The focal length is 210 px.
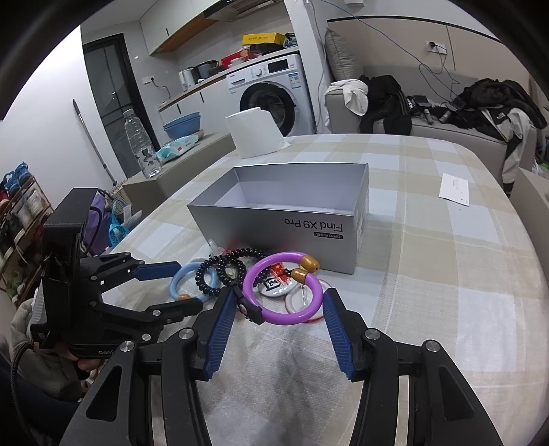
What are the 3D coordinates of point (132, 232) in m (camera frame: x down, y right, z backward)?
(-0.011, -0.308, -0.362)

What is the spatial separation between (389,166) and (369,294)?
261mm

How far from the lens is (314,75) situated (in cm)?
104.7

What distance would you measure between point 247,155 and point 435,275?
18.96 inches

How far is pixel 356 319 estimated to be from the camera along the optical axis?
0.08 m

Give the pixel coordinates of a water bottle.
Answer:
(141, 144)

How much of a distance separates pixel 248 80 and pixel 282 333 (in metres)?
1.59

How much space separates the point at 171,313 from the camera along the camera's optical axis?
0.16 m

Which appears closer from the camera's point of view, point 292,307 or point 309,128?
point 292,307

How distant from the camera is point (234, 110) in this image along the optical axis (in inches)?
55.54

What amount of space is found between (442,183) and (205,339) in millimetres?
351

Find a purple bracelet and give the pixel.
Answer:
(292,320)

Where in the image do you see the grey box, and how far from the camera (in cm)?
[285, 223], 17.2 cm

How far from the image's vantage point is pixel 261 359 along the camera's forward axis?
5.47 inches

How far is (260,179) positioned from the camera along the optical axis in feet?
0.90

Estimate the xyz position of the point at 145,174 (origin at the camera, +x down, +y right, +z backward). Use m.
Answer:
(-0.184, -0.394, -0.503)

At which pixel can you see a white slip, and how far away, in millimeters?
(455, 189), 229 millimeters

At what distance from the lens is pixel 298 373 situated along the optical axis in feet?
0.41

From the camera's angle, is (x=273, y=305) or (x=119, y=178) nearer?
(x=273, y=305)

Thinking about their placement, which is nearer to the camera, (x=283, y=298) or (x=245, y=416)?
(x=245, y=416)

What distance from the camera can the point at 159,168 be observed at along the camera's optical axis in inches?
20.44
